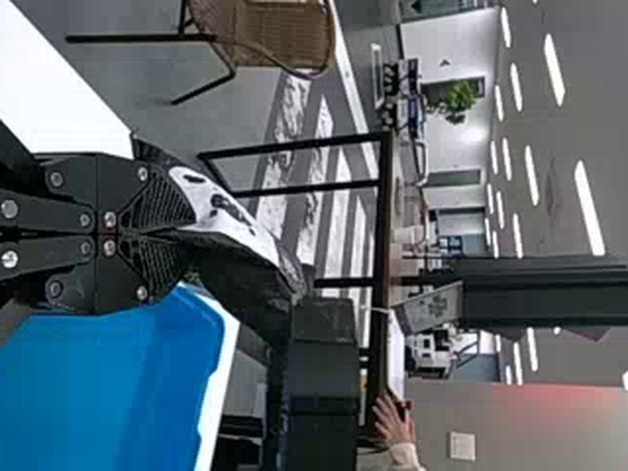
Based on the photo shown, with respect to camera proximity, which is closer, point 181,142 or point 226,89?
point 181,142

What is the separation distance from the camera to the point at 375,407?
3.918 ft

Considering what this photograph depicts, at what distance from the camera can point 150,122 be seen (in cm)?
177.3

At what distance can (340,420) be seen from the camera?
0.249 metres

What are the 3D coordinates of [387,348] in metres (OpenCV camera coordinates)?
(0.225, 0.345, 1.292)

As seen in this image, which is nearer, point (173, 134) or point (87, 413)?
point (87, 413)

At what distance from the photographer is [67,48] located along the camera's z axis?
1.402 metres

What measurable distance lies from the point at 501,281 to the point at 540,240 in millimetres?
4791

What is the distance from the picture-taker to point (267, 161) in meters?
2.877

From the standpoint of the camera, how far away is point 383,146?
5.627ft

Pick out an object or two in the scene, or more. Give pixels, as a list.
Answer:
- packet [236,230]

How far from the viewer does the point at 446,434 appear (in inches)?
85.27

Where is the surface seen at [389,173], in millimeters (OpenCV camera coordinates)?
(295, -241, 1645)

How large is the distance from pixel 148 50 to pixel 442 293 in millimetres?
1518

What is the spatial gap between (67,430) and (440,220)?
22.594ft

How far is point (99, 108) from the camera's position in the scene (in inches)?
20.60

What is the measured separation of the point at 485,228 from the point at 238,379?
5.390 meters

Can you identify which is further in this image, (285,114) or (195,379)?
(285,114)
